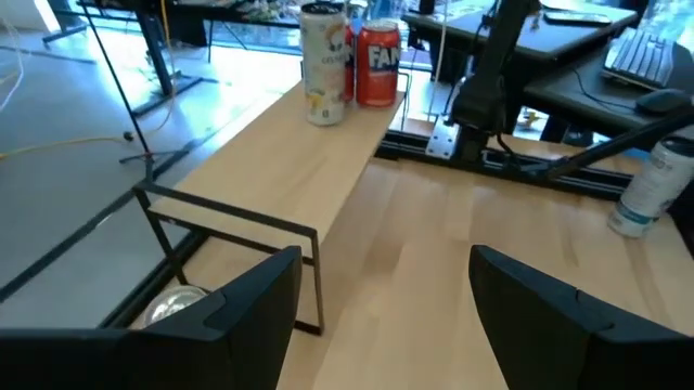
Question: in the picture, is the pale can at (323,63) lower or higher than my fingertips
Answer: In the picture, the pale can at (323,63) appears higher than the fingertips.

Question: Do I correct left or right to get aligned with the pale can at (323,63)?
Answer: For the pale can at (323,63), it's left.

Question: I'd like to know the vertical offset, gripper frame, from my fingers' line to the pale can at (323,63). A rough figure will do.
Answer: I'd say 7 cm up.

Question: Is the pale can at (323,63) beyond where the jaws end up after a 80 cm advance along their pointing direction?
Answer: No

